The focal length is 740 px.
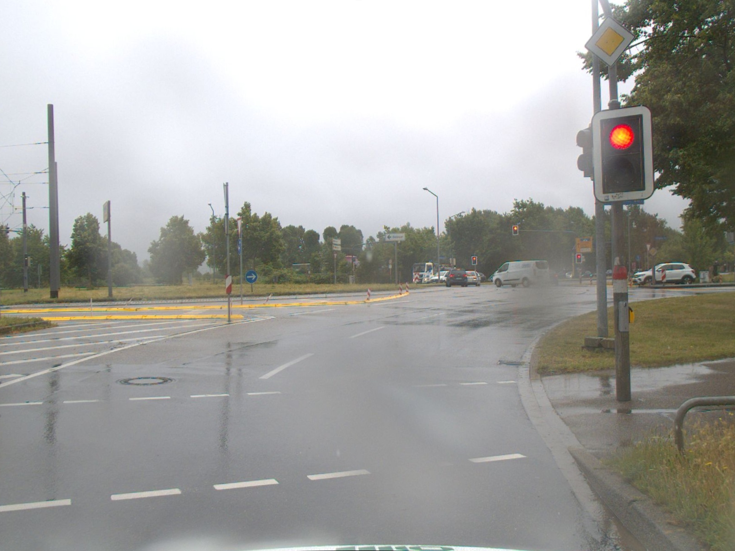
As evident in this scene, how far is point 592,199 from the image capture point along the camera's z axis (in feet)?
28.7

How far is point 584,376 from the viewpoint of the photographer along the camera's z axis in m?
10.8

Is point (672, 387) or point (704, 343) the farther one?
point (704, 343)

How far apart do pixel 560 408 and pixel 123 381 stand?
561 centimetres

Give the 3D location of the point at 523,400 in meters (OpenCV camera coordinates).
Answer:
(1.86, 1.42, 8.90)

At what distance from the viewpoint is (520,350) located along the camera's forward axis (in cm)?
1389

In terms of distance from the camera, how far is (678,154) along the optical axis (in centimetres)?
1560

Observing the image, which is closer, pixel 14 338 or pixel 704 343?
pixel 704 343

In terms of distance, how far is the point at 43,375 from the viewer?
10624 mm

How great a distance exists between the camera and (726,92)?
14.8 metres

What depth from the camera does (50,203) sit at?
33.9m

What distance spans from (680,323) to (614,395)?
10.9 metres

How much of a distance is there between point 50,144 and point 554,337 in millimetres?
27550

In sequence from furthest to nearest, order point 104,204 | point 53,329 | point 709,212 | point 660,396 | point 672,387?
point 104,204 > point 709,212 > point 53,329 > point 672,387 > point 660,396

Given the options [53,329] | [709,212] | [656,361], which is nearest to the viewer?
[656,361]

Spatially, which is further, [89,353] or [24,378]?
[89,353]

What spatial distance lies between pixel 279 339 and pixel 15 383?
11.3 metres

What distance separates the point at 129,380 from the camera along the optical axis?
9809 millimetres

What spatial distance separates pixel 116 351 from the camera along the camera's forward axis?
531 inches

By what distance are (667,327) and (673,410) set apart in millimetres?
10103

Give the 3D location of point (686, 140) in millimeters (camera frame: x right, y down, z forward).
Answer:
(6976, -2805, 16305)

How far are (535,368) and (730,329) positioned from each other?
8130 mm

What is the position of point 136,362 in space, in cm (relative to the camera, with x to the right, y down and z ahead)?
(-371, 134, 1189)
